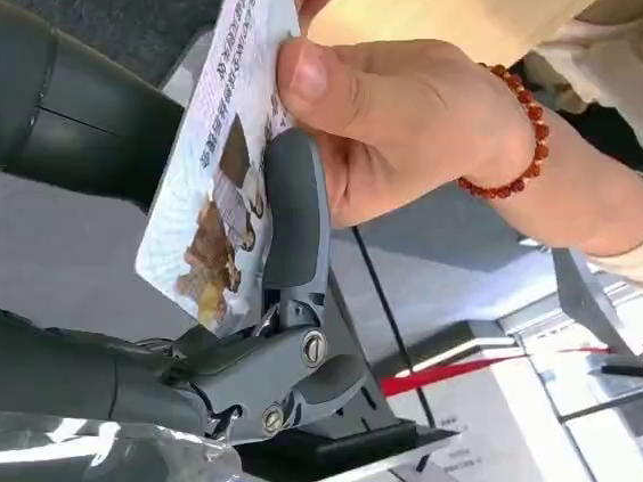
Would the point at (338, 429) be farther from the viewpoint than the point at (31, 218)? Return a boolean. False
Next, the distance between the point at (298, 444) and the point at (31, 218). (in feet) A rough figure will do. 4
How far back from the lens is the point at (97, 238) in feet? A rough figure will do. 6
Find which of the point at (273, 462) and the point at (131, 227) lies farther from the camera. point at (131, 227)
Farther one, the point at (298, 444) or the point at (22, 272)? point at (22, 272)
